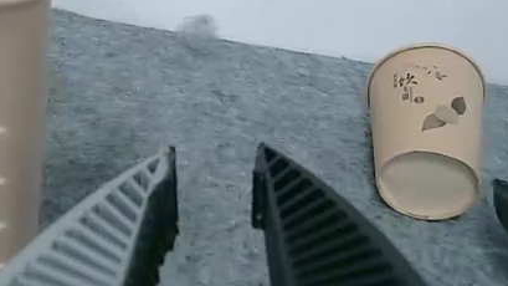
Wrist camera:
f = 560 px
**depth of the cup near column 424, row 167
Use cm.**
From where the picture was taken, the cup near column 424, row 167 is about 26.1 cm away.

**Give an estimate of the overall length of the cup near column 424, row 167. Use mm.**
From one end to the other, the cup near column 424, row 167 is roughly 85 mm.

